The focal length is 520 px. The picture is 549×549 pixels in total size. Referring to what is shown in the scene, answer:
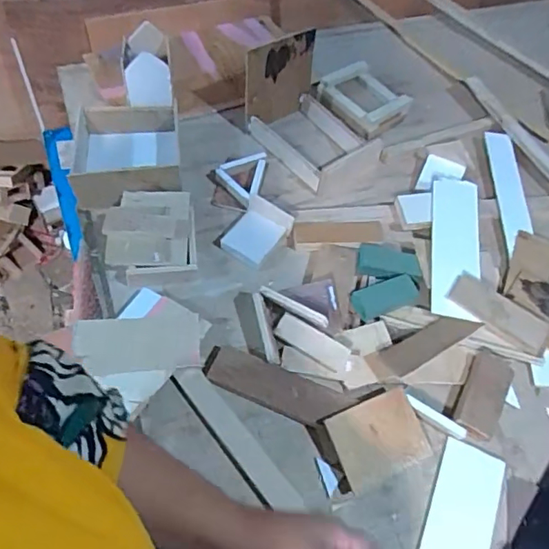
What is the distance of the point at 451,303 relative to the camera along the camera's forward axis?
2.127ft

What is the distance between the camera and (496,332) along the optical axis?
0.628m

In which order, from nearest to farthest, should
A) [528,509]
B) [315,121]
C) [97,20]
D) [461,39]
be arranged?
[528,509] → [315,121] → [461,39] → [97,20]

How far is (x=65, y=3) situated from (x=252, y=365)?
941mm

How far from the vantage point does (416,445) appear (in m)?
0.554

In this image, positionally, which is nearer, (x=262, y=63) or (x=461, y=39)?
(x=262, y=63)

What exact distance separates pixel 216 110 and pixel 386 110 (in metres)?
0.272

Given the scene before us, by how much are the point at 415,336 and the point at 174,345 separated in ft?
0.930

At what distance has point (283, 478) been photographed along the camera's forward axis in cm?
54.7

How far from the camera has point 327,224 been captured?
2.347 feet

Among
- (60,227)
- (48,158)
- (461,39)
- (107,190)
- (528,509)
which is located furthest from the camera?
(60,227)

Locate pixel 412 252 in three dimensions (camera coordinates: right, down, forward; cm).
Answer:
(18.6, -3.0, 69.6)

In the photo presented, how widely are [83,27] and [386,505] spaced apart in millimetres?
1107

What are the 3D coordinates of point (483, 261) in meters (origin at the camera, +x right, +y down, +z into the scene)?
(0.287, -0.018, 0.713)

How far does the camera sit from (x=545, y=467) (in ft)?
1.858

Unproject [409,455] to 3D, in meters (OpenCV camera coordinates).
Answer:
(0.143, 0.192, 0.550)

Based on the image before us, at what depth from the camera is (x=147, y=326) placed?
59.9cm

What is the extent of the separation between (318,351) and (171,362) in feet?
0.550

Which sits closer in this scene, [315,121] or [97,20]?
[315,121]

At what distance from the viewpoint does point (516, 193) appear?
2.536 ft

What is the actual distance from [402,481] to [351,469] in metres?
0.054

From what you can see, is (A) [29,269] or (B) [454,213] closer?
(B) [454,213]

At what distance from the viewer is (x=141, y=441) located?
0.392m
